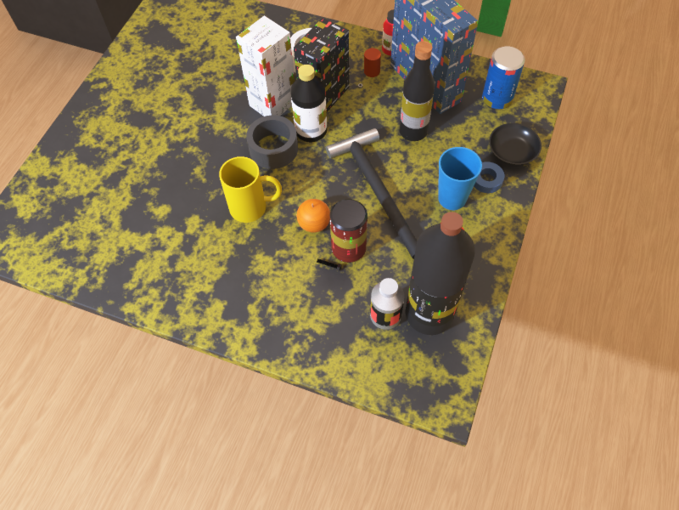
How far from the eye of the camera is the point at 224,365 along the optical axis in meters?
2.066

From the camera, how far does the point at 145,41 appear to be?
155.2cm

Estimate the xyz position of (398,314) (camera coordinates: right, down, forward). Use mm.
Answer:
(102, 103, 1157)

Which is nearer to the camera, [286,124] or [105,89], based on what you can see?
[286,124]

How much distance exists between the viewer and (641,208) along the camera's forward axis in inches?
91.19

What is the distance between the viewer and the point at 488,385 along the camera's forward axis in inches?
79.55

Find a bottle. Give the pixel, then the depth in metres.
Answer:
[386, 304], 1.119 metres

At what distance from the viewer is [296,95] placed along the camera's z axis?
1.297 meters

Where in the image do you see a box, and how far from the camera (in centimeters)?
[326,58], 130.9 centimeters

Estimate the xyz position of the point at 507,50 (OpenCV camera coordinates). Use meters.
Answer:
(0.340, -0.412, 1.352)

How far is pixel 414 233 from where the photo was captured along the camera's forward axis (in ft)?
4.232

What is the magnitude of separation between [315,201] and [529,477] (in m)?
1.122

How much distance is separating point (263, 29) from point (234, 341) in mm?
596

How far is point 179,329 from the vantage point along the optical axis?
3.940 feet

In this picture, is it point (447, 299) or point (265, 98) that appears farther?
point (265, 98)

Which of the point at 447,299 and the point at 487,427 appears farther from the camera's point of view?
the point at 487,427

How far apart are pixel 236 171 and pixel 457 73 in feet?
1.591

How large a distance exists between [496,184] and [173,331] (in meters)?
0.676

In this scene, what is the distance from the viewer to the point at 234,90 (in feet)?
4.837
